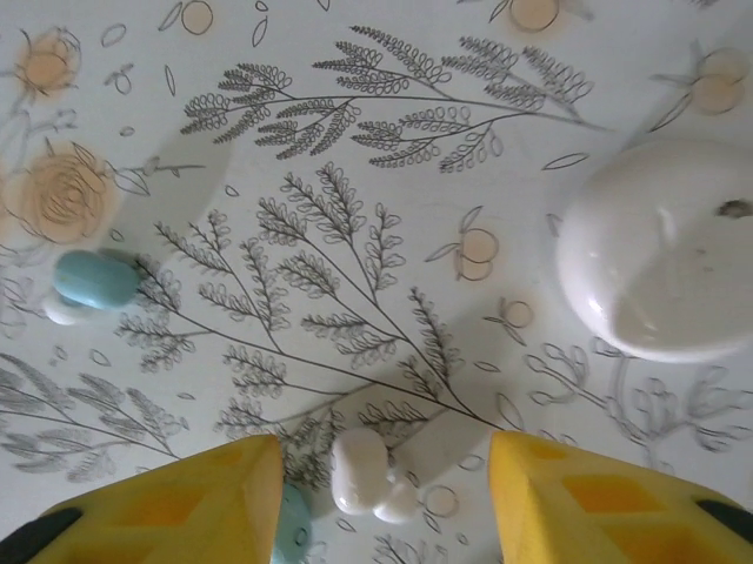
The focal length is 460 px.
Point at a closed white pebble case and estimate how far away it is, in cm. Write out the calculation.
Pixel: (665, 254)
Opposite edges: (654, 138), (654, 360)
Size in pixels = 360 - 138 = 222 px
Actual size: about 4.9 cm
Depth = focal length * actual size / size in pixels = 460 * 4.9 / 222 = 10.2 cm
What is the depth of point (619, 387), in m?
0.12
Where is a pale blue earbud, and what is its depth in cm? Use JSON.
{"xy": [292, 522], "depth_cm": 11.8}
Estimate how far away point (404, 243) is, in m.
0.12
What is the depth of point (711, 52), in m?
0.11
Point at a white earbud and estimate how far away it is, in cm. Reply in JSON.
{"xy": [366, 476], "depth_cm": 12.2}
